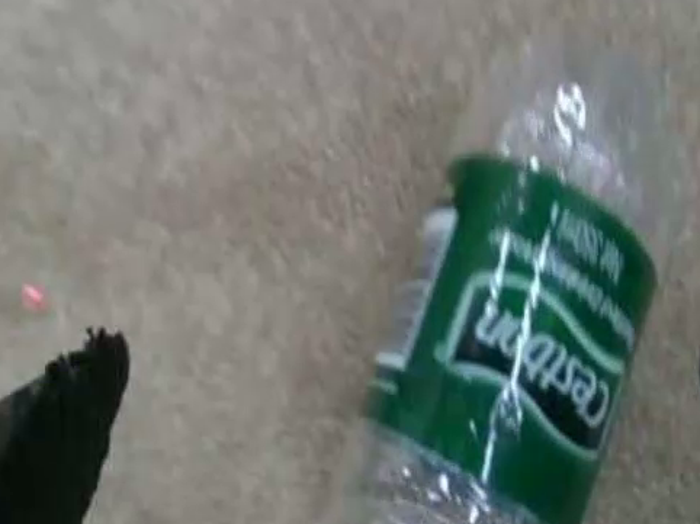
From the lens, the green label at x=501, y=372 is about 17 cm away.
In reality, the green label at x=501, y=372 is 6 cm wide.
